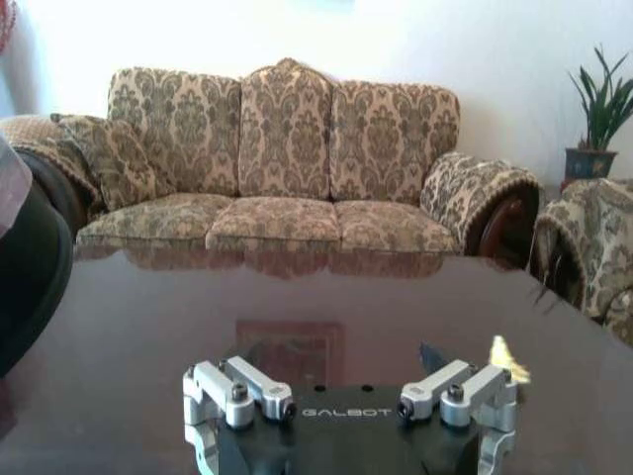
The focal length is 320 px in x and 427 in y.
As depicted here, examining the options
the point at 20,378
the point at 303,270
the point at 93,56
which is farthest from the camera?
the point at 93,56

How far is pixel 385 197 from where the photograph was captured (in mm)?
1826

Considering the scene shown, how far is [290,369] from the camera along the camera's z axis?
0.50 m

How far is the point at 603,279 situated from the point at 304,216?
1.08m

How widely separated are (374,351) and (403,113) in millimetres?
1471

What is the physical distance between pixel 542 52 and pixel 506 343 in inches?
82.80

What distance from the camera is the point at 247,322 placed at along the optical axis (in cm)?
62.6

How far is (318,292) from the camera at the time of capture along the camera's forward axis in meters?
0.74

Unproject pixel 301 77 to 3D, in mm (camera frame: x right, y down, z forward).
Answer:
(-99, -704, 1827)

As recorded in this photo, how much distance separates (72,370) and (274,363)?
30.6cm

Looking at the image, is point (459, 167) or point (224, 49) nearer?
point (459, 167)

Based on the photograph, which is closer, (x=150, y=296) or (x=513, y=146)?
(x=150, y=296)

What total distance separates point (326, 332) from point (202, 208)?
109.9cm

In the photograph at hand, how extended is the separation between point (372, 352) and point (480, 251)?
1005 millimetres

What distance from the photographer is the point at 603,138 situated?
6.336ft

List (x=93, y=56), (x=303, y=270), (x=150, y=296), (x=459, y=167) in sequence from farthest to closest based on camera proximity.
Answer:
(x=93, y=56) → (x=459, y=167) → (x=303, y=270) → (x=150, y=296)

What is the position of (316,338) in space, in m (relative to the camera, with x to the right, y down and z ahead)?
(-0.005, 0.130, 0.583)

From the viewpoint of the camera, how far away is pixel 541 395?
0.47m

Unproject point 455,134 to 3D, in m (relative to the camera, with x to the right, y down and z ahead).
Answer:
(0.785, -0.468, 1.838)

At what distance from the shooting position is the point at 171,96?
1.77m

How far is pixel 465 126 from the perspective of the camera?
6.967 feet

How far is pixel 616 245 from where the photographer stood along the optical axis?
1.02 meters

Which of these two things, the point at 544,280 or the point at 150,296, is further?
the point at 544,280
